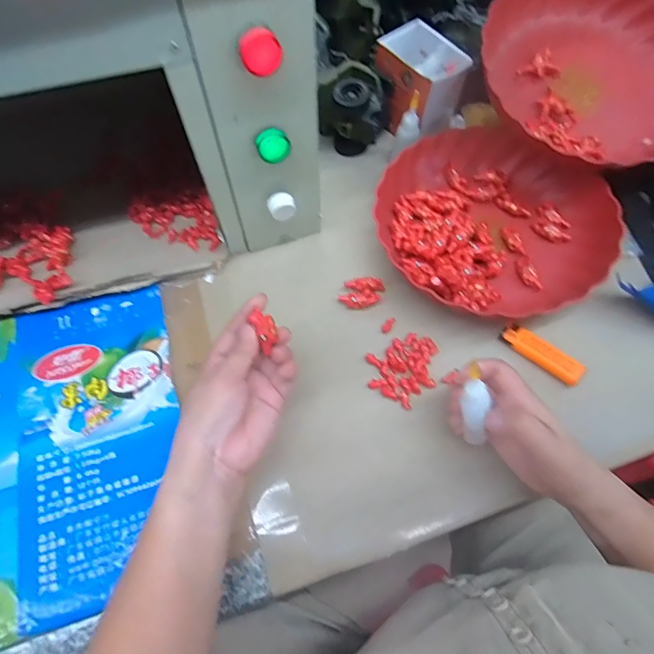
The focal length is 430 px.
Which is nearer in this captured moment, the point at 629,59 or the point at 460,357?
the point at 460,357

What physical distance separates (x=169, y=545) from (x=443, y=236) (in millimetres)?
376

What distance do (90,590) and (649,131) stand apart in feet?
2.290

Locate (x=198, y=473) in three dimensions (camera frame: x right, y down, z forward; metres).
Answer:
(-0.087, 0.099, 0.289)

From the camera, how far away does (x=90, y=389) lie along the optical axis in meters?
0.408

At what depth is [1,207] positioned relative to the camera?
458 mm

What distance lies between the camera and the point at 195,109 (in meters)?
0.322

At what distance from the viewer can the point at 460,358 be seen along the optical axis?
426mm

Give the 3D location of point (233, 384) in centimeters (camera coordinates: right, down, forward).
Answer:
(-6.9, 4.2, 31.1)

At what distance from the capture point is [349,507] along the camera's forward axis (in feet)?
1.268

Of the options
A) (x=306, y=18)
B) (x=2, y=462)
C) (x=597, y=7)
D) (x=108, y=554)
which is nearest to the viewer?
(x=306, y=18)

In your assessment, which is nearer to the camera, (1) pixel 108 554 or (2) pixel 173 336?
(1) pixel 108 554

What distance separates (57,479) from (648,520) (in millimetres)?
480

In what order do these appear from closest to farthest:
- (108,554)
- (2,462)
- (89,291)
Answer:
(108,554)
(2,462)
(89,291)

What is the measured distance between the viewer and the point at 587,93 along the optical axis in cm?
49.2

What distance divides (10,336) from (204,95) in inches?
12.33

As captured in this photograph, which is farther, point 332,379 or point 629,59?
point 629,59

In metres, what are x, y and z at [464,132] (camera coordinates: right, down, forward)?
(0.165, -0.233, 0.511)

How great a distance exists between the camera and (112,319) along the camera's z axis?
17.40 inches

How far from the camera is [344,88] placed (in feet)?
1.602

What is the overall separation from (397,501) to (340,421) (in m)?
0.089

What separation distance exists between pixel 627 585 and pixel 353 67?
547 mm

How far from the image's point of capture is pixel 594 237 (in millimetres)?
455
